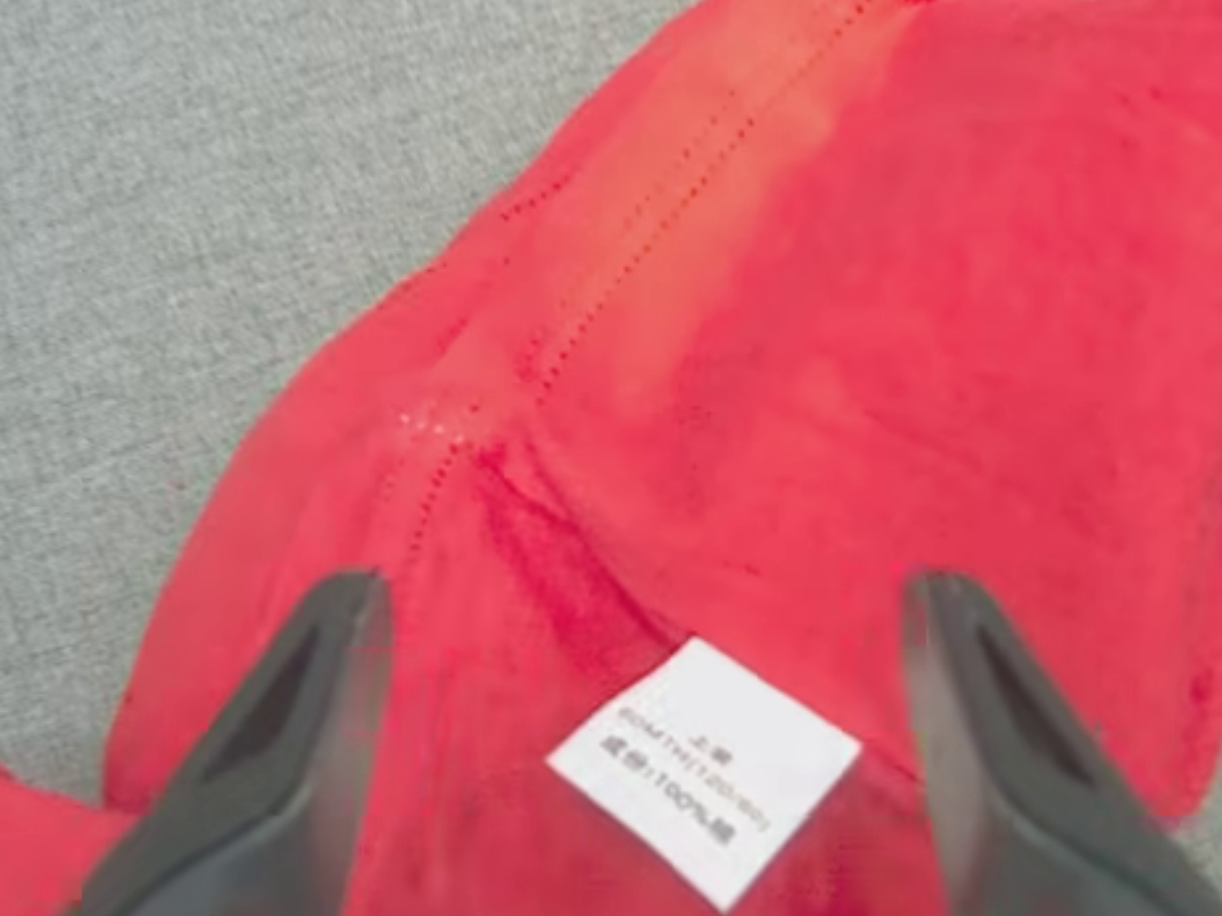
open gripper how much for the small white printed label?
1.0 inches
How far off is the small white printed label from whoever took this picture?
5.9 inches
